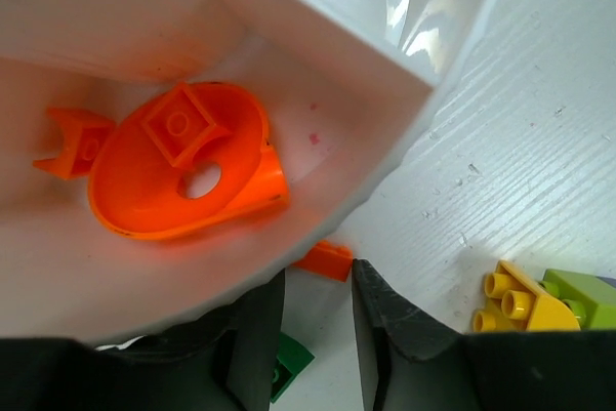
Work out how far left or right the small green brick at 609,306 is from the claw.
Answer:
right: 93 millimeters
